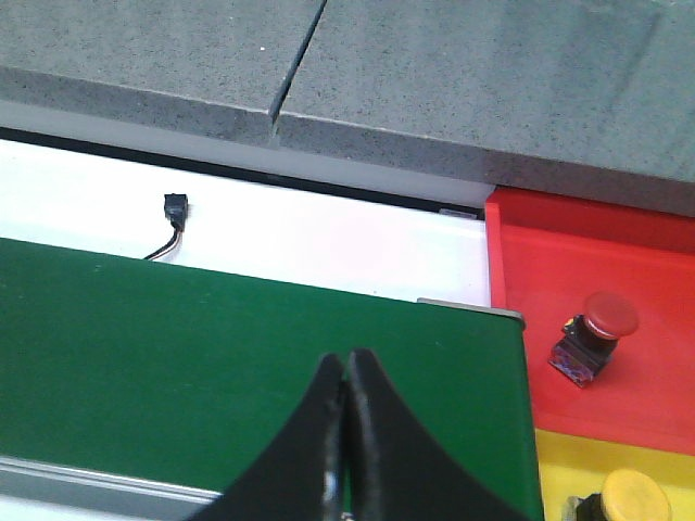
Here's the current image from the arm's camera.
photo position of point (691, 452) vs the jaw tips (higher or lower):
lower
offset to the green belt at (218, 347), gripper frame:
left: 8.6 cm, then down: 11.2 cm, then forward: 20.4 cm
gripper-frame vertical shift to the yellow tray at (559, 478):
down: 21.2 cm
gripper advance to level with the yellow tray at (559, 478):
19.9 cm
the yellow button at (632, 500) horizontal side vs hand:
right
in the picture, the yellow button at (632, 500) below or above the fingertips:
below
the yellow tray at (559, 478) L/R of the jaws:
right
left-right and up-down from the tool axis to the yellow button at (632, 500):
right: 15.5 cm, then down: 16.4 cm
